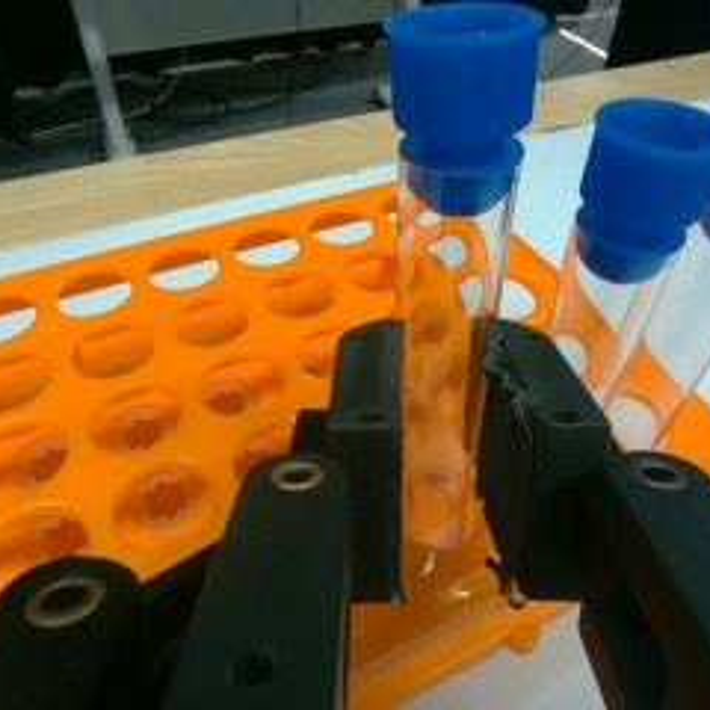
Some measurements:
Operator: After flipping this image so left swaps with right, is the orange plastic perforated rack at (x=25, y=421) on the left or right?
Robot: Right.
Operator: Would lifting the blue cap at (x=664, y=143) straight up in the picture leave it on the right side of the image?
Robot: Yes.
